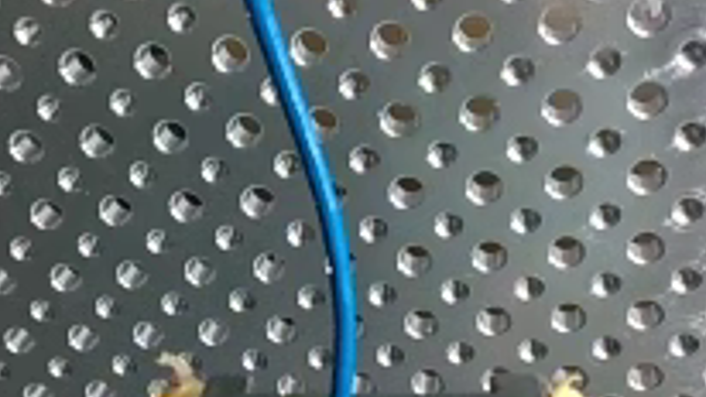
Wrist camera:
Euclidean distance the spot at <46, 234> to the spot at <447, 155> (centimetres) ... 11
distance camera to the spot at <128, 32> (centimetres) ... 26
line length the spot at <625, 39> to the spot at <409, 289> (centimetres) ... 9
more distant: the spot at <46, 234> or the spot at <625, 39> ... spot at <46, 234>
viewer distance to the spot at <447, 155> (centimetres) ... 27
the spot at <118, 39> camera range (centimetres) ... 26
